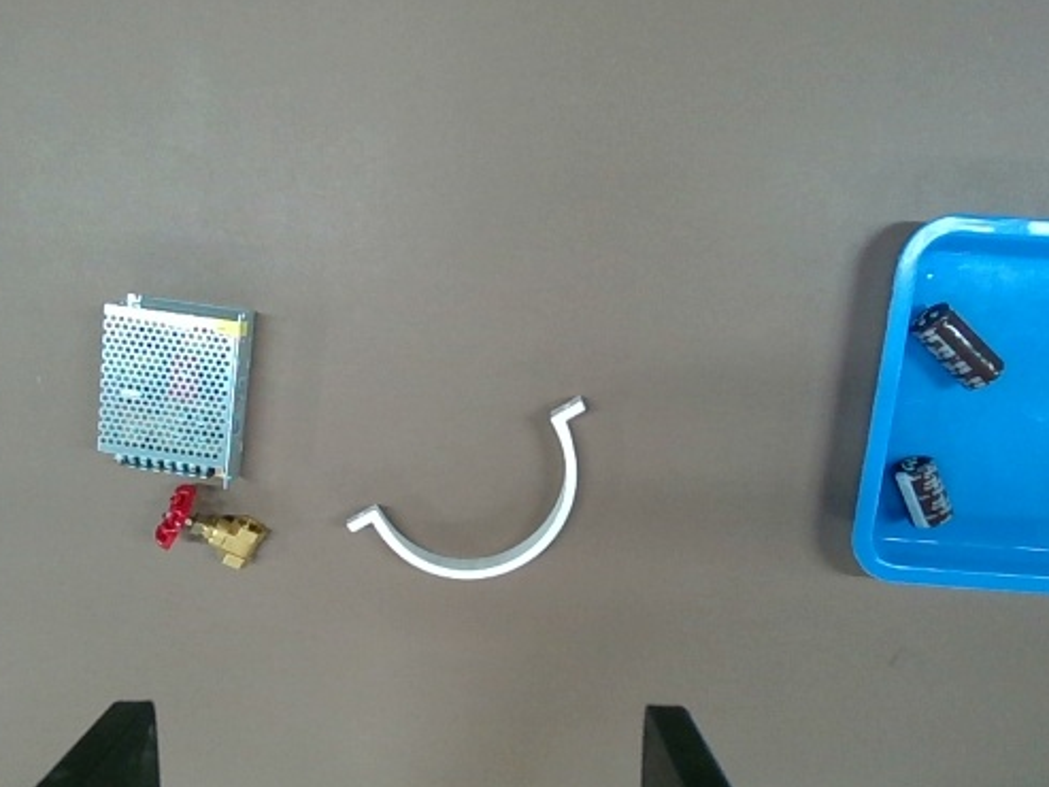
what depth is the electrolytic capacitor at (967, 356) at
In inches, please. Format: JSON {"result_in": 22.2}
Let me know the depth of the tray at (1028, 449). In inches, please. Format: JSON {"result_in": 23.9}
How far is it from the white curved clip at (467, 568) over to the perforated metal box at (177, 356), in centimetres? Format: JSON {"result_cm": 26.4}
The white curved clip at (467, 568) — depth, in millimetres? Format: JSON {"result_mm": 629}
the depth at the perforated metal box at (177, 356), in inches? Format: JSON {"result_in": 23.2}
